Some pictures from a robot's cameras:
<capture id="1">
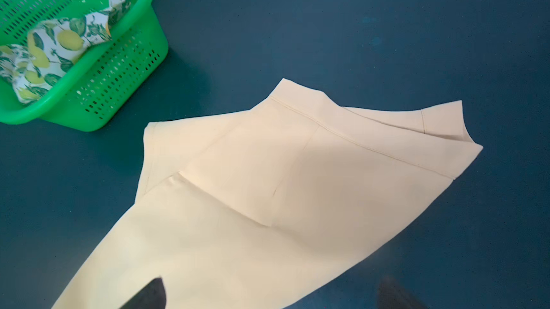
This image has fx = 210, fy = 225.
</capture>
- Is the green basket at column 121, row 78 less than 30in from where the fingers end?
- yes
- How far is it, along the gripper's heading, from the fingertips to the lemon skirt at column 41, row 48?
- 8.9in
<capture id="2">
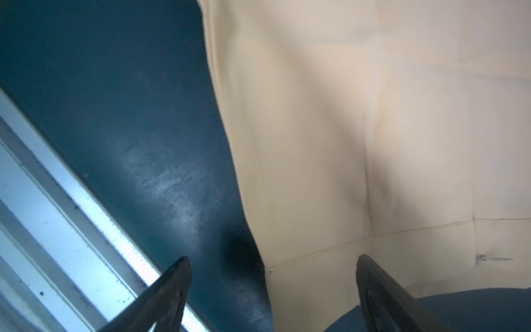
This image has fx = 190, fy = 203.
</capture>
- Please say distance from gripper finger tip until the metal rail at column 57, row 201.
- 5.6in
